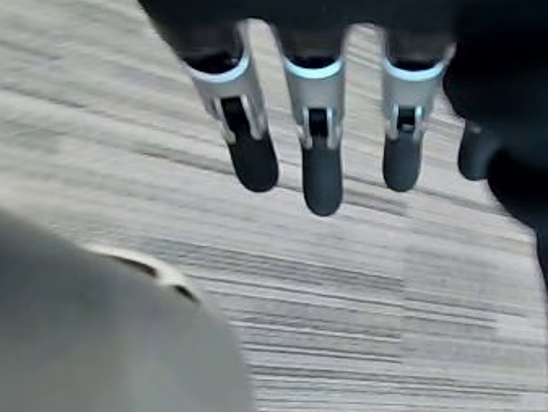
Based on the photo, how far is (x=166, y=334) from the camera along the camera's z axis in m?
0.139

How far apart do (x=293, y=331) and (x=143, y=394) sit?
1.471 ft

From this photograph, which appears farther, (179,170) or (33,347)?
(179,170)

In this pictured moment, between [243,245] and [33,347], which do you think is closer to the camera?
[33,347]

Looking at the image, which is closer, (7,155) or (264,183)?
(264,183)

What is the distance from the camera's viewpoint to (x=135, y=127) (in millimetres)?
591

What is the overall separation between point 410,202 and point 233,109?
55.6cm

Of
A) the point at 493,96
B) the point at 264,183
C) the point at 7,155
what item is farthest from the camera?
the point at 7,155

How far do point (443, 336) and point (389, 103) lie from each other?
0.536m

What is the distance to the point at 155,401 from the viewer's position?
0.126 metres

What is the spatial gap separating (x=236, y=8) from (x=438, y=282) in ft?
1.975

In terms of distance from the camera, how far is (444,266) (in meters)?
0.642

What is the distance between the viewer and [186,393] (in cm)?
13.6

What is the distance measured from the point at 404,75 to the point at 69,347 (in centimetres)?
10.2

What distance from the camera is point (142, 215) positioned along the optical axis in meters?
0.561

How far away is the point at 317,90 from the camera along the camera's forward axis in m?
0.138

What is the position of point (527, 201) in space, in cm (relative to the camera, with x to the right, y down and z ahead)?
(3.0, -0.1, 5.4)

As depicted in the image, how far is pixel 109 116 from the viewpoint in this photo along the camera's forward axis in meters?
0.587

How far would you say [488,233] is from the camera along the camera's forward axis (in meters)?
0.678

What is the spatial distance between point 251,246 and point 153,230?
0.335 ft

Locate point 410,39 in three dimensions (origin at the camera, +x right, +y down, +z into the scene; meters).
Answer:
(0.027, -0.032, 0.101)

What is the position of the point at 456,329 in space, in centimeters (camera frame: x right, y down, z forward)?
(24.2, 16.2, 61.5)

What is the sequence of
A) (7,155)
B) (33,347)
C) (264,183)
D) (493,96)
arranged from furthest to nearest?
(7,155), (264,183), (33,347), (493,96)
